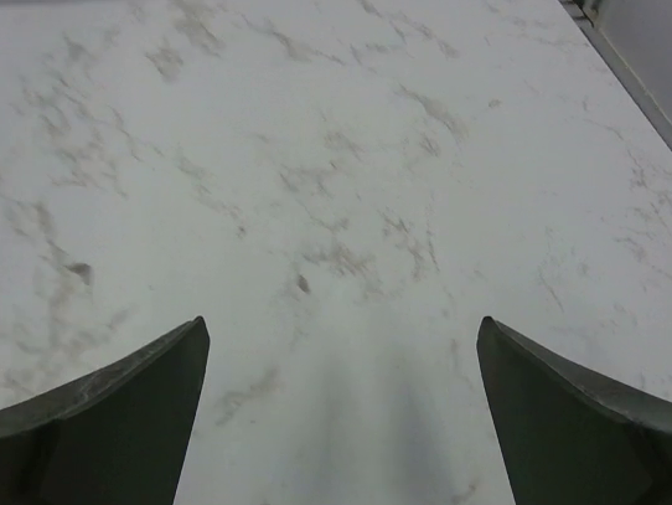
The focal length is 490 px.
Operator: Work out whether the point at (267, 101) or the point at (139, 282) is the more distant one.
Robot: the point at (267, 101)
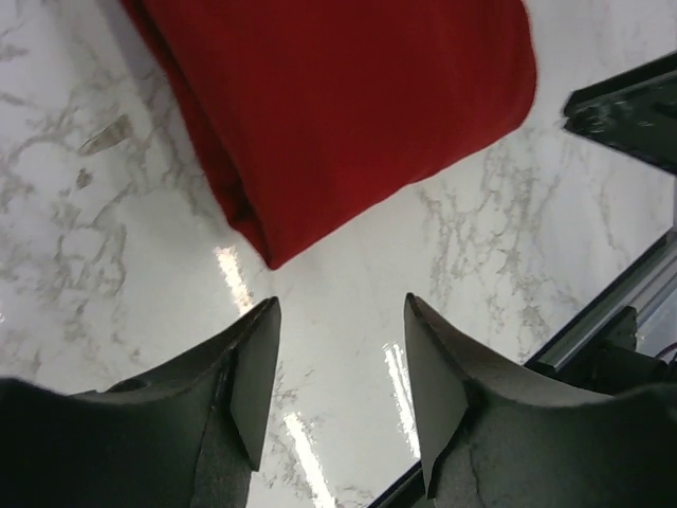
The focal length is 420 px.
Operator: Work out whether the point at (339, 135) or the point at (565, 373) is the more distant one.
Robot: the point at (565, 373)
